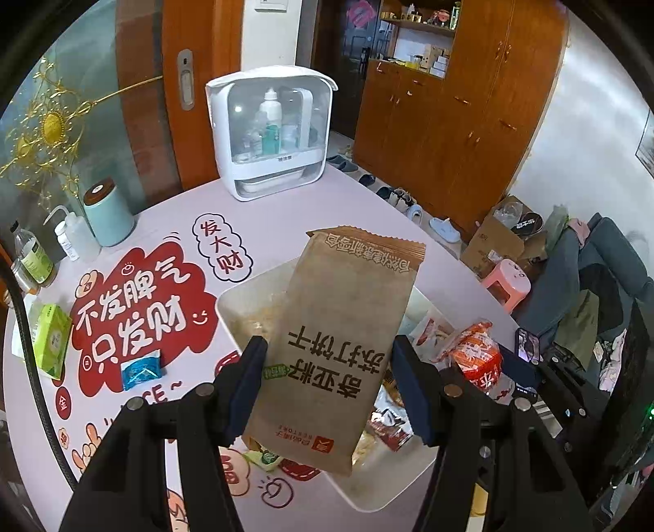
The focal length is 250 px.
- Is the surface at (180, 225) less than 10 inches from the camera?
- No
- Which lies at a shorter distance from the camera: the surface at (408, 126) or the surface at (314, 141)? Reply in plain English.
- The surface at (314, 141) is nearer.
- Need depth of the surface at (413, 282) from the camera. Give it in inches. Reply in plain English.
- That's 4.7 inches.
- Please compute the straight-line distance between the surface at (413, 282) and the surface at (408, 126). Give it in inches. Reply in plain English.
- 77.7 inches
